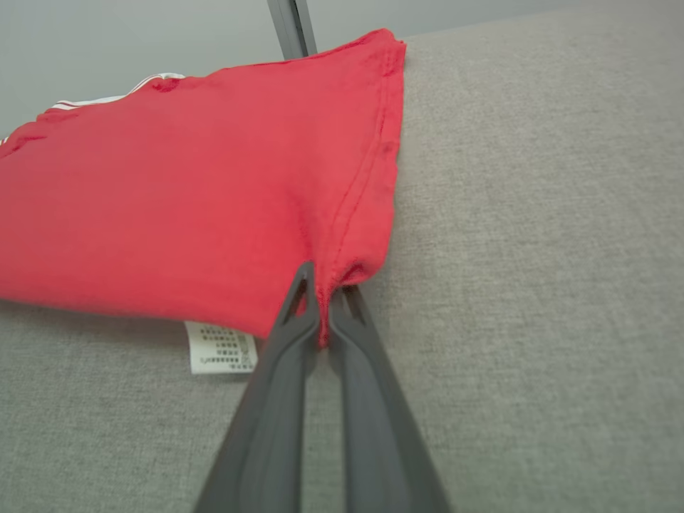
quick q: the spot at (450, 380) under 9.6 centimeters from the cam? Return JSON. -> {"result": false}
Could you estimate how far the spot at (452, 54) is from the camera? Use centimeters. Return JSON. -> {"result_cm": 28.1}
Work out how far the spot at (393, 105) is from the camera's viewpoint. Use centimeters. Return JSON. -> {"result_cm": 22.6}
Guess how far the spot at (237, 226) is from the lens. Use centimeters. Return JSON. -> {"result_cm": 17.8}
The spot at (3, 58) from the spot at (450, 380), distance? Use centimeters. Return JSON. -> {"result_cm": 97.8}
I'd like the distance from the camera to the spot at (3, 58). Use centimeters. Return JSON. -> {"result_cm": 62.8}
